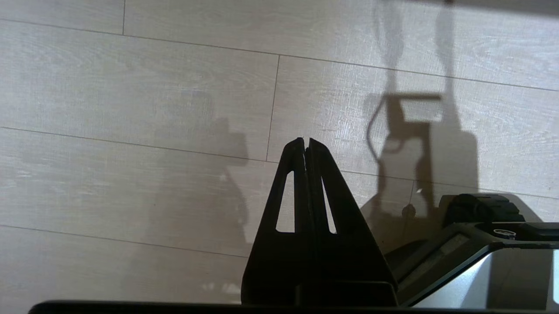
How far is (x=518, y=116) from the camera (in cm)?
51.9

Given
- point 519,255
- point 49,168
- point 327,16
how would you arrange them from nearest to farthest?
1. point 519,255
2. point 327,16
3. point 49,168

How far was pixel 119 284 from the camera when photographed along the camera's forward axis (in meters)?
0.587

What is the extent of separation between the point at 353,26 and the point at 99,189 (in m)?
0.572

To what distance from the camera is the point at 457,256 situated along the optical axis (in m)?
0.324

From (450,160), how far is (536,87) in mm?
195

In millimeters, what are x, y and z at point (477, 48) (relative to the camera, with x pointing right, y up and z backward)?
(353, 199, -504)

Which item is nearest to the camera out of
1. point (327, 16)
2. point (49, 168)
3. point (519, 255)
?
point (519, 255)

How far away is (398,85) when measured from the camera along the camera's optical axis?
0.517 m

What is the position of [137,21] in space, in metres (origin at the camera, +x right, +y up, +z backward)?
(-0.258, 0.250, -0.512)

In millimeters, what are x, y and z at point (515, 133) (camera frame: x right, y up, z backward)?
(436, 48, -523)

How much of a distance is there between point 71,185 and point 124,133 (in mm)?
156

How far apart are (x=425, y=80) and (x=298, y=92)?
9.07 inches

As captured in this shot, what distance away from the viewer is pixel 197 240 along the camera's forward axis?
0.567 metres

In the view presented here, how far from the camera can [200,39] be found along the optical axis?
0.514 metres

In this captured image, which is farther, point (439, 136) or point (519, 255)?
point (439, 136)

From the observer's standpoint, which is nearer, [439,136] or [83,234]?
[439,136]

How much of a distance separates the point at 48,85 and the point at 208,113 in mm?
306

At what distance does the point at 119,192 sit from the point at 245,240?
265 mm

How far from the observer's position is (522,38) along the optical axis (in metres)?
0.499

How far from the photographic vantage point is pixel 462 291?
0.310m

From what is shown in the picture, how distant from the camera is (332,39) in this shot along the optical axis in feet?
1.668

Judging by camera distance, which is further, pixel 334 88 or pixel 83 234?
pixel 83 234
